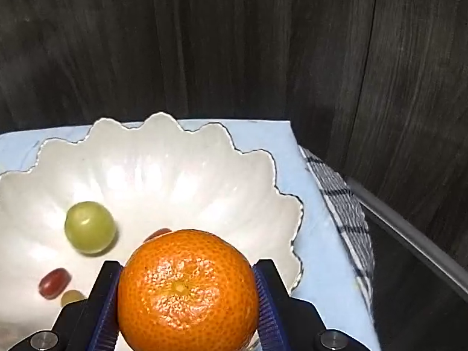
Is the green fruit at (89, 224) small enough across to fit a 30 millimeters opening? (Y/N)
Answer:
N
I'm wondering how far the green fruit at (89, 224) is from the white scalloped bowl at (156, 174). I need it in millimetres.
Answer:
98
